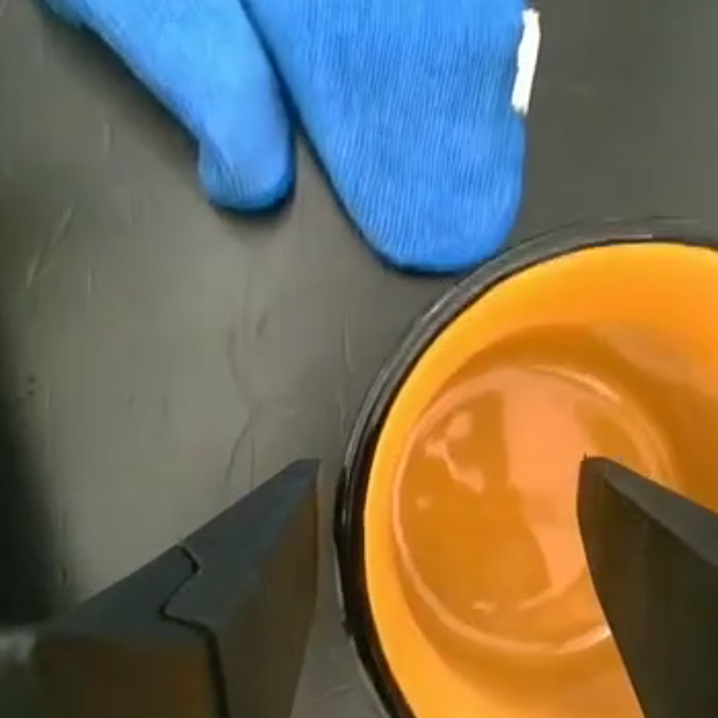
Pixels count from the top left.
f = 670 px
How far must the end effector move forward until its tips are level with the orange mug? approximately 5.2 cm
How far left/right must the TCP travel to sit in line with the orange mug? right by 4.9 cm
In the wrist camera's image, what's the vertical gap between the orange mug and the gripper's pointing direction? up by 0.9 cm
